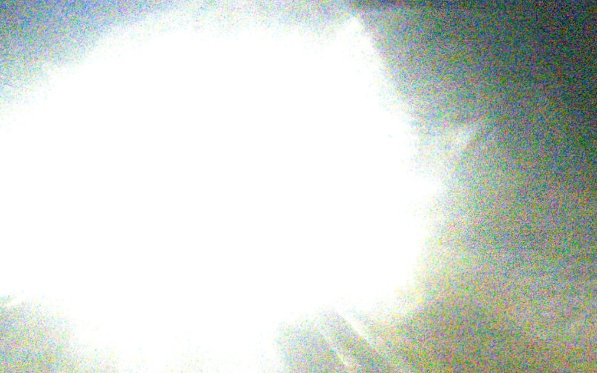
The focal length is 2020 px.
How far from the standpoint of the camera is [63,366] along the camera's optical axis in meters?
16.1

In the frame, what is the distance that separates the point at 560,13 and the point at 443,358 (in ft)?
77.3

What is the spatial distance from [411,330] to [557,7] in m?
23.6

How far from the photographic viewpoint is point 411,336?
17.8 m

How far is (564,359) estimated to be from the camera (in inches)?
598

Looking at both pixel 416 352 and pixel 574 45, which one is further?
pixel 574 45

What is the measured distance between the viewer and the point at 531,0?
39.7 meters

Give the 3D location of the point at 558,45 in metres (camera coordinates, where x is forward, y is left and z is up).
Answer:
(36.11, -4.61, 2.49)

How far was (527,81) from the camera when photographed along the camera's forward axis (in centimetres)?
4472

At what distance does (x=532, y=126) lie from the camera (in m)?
42.3

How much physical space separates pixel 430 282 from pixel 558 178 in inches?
457

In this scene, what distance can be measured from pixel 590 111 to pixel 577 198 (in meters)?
1.52

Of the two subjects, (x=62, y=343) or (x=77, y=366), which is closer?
(x=77, y=366)

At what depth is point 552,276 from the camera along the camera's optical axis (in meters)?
23.9

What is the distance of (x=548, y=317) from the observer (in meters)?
18.5

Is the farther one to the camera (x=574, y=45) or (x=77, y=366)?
(x=574, y=45)

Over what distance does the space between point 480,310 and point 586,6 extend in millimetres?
19048

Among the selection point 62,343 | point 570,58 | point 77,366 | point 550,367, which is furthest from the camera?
point 570,58

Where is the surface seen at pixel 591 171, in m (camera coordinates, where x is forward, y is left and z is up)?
(33.26, -4.77, 0.25)

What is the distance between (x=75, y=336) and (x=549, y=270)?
741cm

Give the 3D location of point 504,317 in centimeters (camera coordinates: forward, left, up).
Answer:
(1988, -200, -128)

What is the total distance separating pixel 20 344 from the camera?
59.6 ft

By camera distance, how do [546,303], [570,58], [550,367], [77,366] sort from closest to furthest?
1. [550,367]
2. [77,366]
3. [546,303]
4. [570,58]
